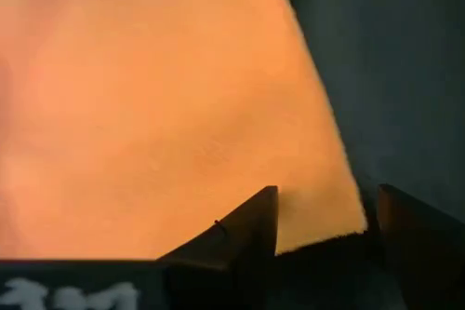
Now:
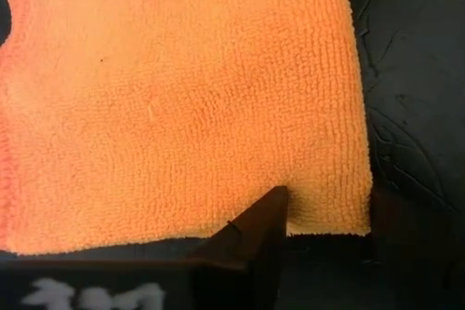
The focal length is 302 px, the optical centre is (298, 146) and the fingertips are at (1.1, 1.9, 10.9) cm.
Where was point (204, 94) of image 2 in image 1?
[207, 141]
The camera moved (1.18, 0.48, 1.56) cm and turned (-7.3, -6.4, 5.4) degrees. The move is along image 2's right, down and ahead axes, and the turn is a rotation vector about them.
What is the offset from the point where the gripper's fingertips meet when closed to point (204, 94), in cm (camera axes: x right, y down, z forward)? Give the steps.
In image 1: (207, 141)
Lens distortion: small
Corrected for the turn = (207, 141) rotated by (7.3, 6.4, -5.4) degrees = (240, 110)
Parallax in x = 240 - 204 = 36 px
Pixels from centre = 240 - 298 = -58 px
Depth = (focal length * move right - pixels from centre * move ahead) / parallax = (302 * 1.18 - (-58) * 1.56) / 36 = (356.36 - (-90.48)) / 36 = 446.84 / 36 = 12.4 cm
Right of the camera = (x - centre x) * depth / focal length = (204 - 298) * 12.4 / 302 = -3.9 cm
Down from the camera = (y - centre y) * depth / focal length = (94 - 146) * 12.4 / 302 = -2.1 cm
From the fingertips = (right, down, depth) - fingertips = (-3.9, -2.1, 12.4) - (1.1, 1.9, 10.9) = (-5.0, -4.0, 1.5) cm
Would the fingertips close on that exact spot? no
